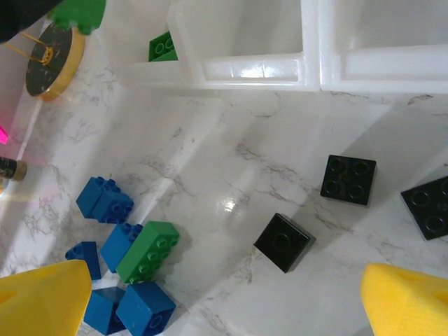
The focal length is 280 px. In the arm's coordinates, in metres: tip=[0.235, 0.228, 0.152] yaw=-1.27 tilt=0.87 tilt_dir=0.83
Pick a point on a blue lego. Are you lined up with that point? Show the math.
Blue lego: at (145, 311)
Where the gripper would land if lowered vertically: (321, 263)
Gap right in the picture ≈ -0.148 m
Gap up in the picture ≈ -0.042 m
Picture right, in the arm's axes = (cos(yaw), sin(yaw)) = (cos(-1.27), sin(-1.27)) = (0.296, -0.955)
Picture up, in the arm's axes = (-sin(yaw), cos(yaw)) = (0.955, 0.296)
Move = gap right * picture right + gap up * picture up = -0.148 * (0.296, -0.955) + (-0.042) * (0.955, 0.296) = (-0.084, 0.129) m
New position = tip + move = (0.235, 0.228) + (-0.084, 0.129) = (0.151, 0.357) m
Distance to move = sqrt((-0.084)^2 + 0.129^2) = 0.154 m
Lined up (within 0.02 m)? 0.154 >= 0.02, so no
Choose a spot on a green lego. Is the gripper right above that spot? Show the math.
Green lego: at (151, 248)
Where the gripper would land if lowered vertically: (321, 263)
Gap right in the picture ≈ -0.148 m
Gap up in the picture ≈ 0.012 m
Picture right, in the arm's axes = (cos(yaw), sin(yaw)) = (cos(-1.27), sin(-1.27)) = (0.296, -0.955)
Picture up, in the arm's axes = (-sin(yaw), cos(yaw)) = (0.955, 0.296)
Move = gap right * picture right + gap up * picture up = -0.148 * (0.296, -0.955) + 0.012 * (0.955, 0.296) = (-0.032, 0.145) m
New position = tip + move = (0.235, 0.228) + (-0.032, 0.145) = (0.203, 0.373) m
Distance to move = sqrt((-0.032)^2 + 0.145^2) = 0.148 m
Lined up (within 0.02 m)? 0.148 >= 0.02, so no
